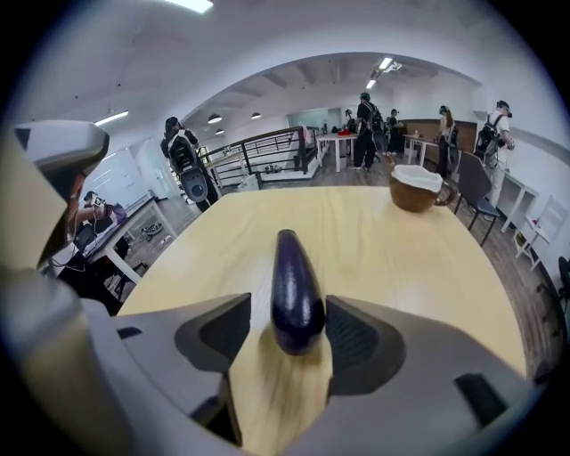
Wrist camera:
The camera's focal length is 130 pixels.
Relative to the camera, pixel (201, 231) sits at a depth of 270 millimetres.
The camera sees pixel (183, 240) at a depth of 254 millimetres.
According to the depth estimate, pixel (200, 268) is 186 millimetres from the camera.
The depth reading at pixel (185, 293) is 153 millimetres.
